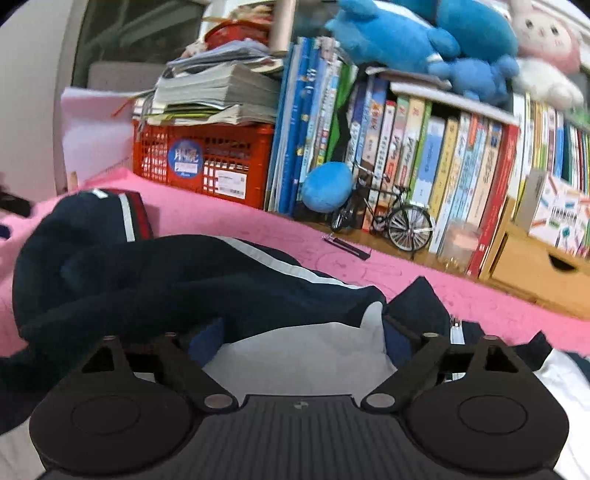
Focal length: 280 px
Operator: 100 mm of clearance, enough for the blue plush ball at <326, 189>? Yes or no?
Robot: yes
Operator: Tell me the distance between the camera and the red crate at <214, 160>. I need it in millimetres. Number only.
Robot: 441
Operator: What distance separates the blue plush ball at <326, 189> from the wooden drawer box at <521, 265> (millimetres)? Number only.
Robot: 305
